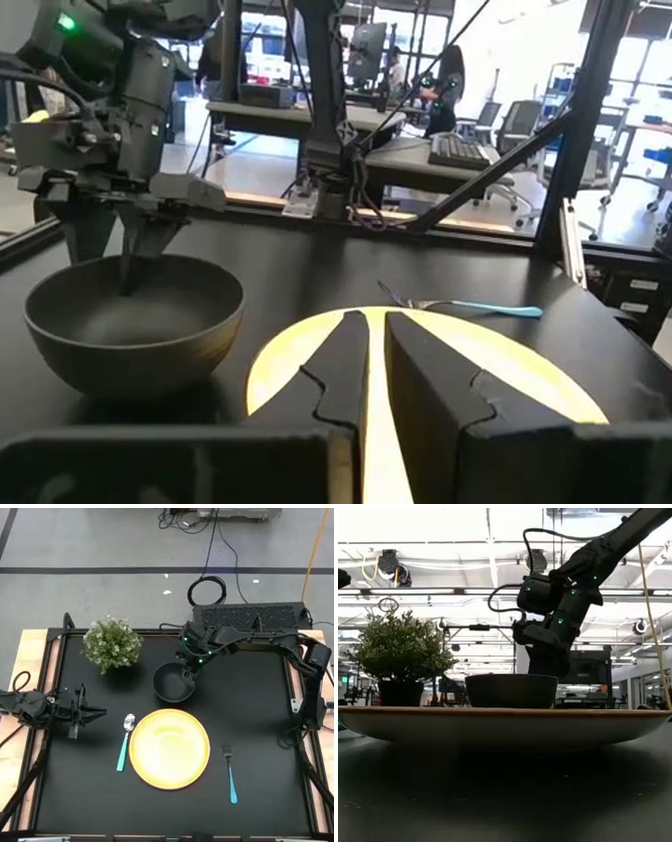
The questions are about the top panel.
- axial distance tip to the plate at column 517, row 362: 251 millimeters
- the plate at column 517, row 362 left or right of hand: Right
